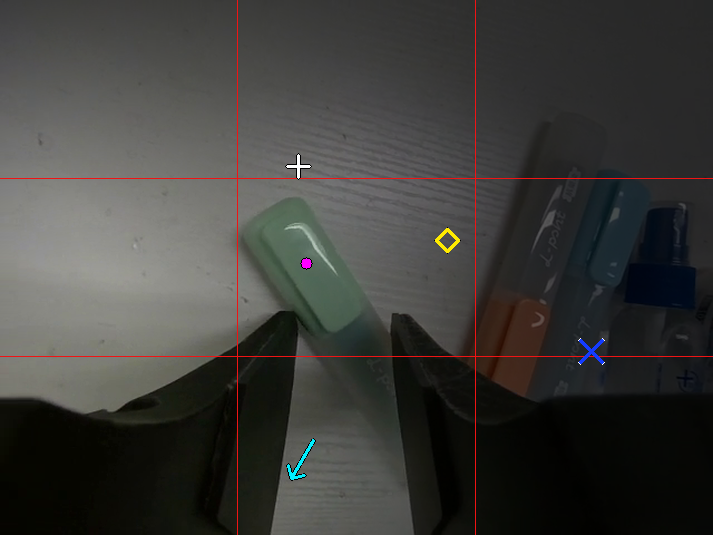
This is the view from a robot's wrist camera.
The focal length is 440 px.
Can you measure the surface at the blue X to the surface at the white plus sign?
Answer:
13.1 cm
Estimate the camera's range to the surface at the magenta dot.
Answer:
Around 13.9 cm.
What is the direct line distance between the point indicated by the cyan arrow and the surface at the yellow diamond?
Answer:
Somewhere around 10.3 cm.
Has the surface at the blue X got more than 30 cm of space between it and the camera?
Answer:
nope
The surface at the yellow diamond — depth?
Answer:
Estimated at 16.4 cm.
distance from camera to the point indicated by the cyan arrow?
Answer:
15.4 cm from the camera.
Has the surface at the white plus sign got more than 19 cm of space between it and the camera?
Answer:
nope
